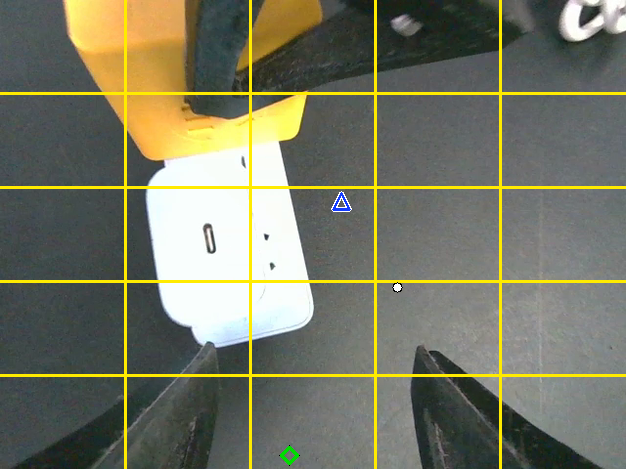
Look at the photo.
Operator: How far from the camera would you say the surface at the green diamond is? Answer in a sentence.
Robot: The depth at the surface at the green diamond is 6.1 inches.
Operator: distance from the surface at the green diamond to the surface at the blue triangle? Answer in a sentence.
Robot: Measured point to point, the surface at the green diamond and the surface at the blue triangle are 4.3 inches apart.
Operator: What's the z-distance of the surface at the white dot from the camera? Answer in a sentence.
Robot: Along the camera's viewing axis, the surface at the white dot is 6.7 inches out.
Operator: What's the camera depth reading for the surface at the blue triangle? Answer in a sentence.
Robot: The z-distance from the camera to the surface at the blue triangle is 6.9 inches.
